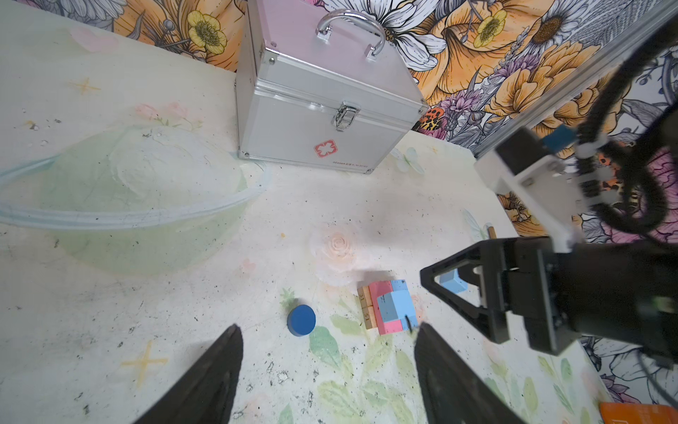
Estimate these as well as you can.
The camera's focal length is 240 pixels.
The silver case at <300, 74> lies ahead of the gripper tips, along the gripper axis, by 24 cm.
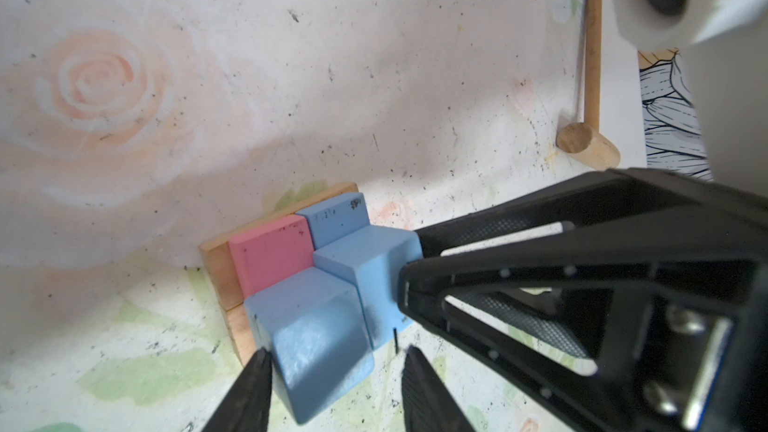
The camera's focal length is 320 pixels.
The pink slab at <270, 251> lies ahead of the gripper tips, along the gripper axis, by 3 cm.
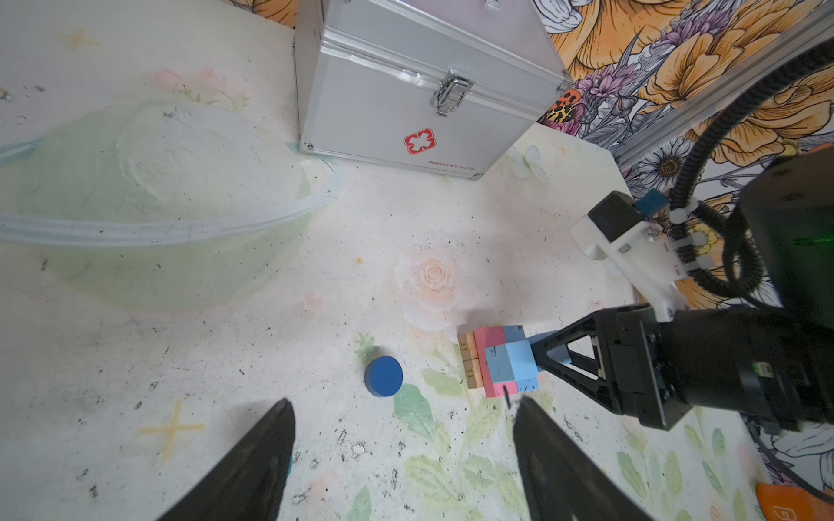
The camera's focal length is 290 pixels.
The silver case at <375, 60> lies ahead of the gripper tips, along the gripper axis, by 22 cm.
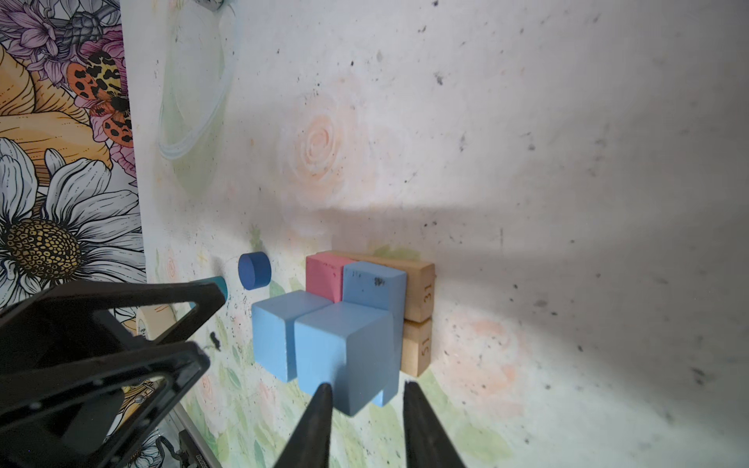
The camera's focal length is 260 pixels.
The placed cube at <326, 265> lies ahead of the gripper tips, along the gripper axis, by 6 cm.
